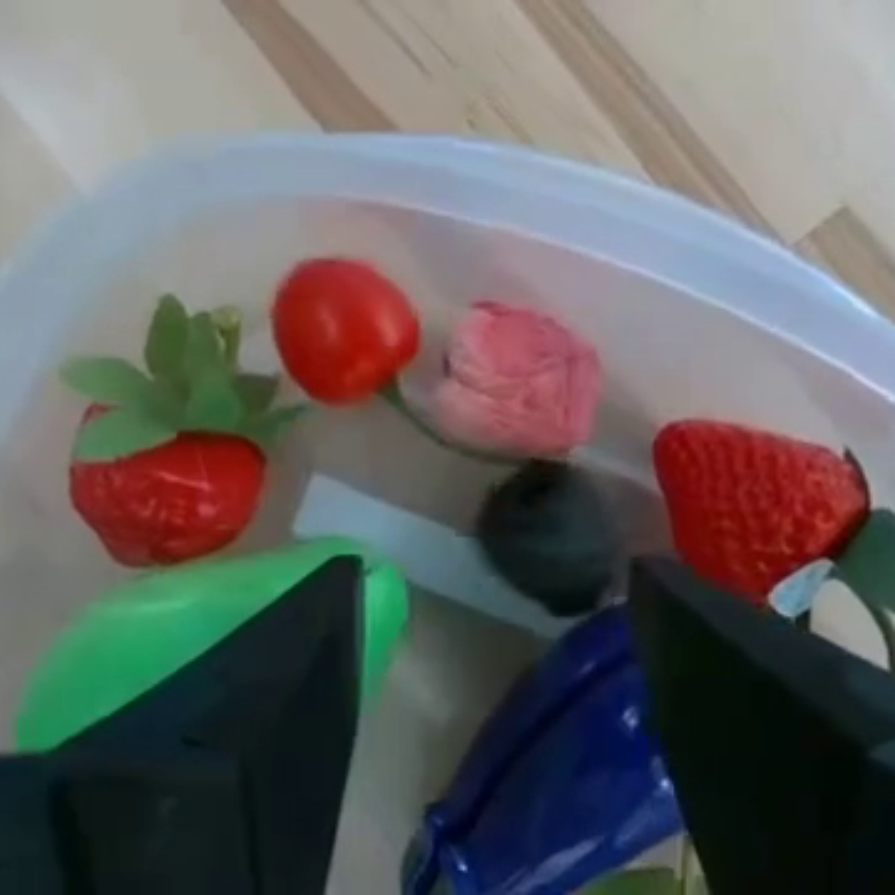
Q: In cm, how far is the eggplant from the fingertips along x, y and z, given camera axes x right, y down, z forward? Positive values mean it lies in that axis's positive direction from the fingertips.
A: 0.8, 2.7, 1.8
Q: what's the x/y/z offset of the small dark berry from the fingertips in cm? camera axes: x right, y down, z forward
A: 1.0, -0.4, 3.2
